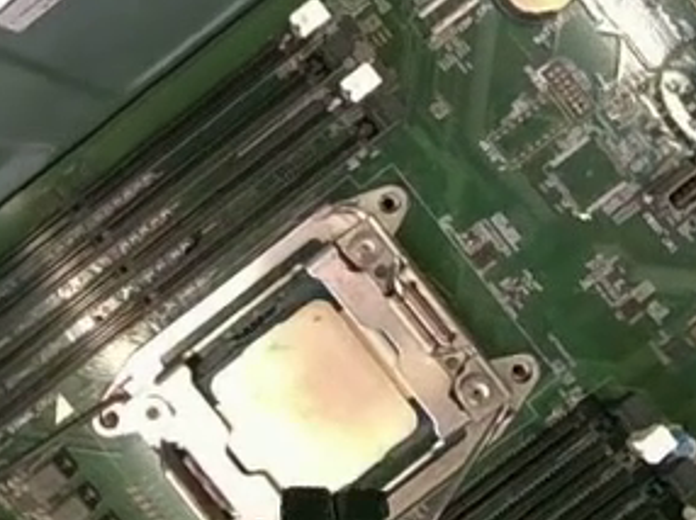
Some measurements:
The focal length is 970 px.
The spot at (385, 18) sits 25.1 cm from the camera.
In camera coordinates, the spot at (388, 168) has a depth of 25.5 cm.
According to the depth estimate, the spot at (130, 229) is 25.2 cm from the camera.
